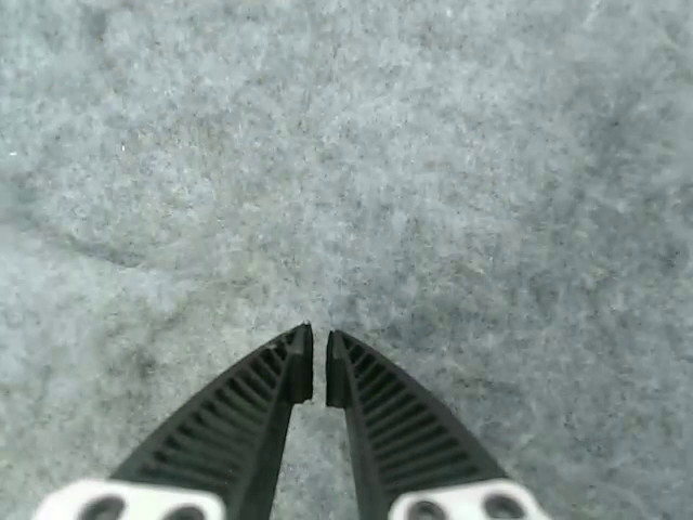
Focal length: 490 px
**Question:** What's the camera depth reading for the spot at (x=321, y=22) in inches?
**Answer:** around 6.1 inches

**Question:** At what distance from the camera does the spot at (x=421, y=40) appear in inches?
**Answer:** around 6.0 inches

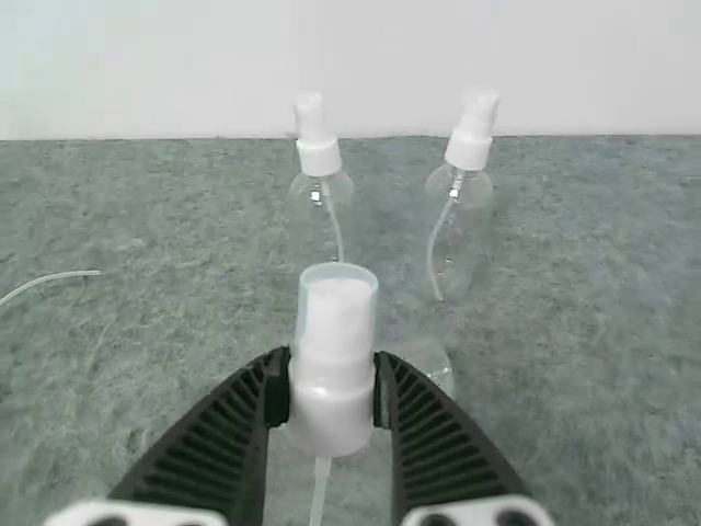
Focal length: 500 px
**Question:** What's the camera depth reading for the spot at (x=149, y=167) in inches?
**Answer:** around 16.1 inches

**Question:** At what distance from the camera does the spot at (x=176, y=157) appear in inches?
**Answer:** around 16.4 inches

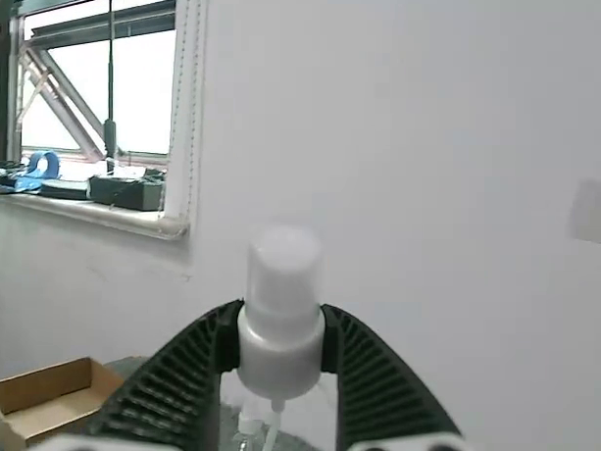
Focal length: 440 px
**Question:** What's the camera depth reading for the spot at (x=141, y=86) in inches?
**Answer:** around 37.9 inches

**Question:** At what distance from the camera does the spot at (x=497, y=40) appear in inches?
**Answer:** around 17.5 inches

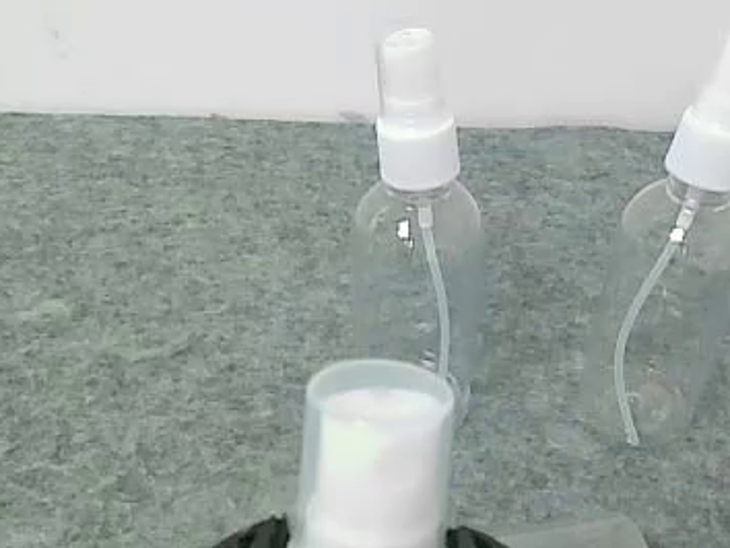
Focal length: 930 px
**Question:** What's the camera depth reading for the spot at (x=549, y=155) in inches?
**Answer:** around 15.8 inches

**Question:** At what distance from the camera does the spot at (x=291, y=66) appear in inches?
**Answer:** around 16.9 inches

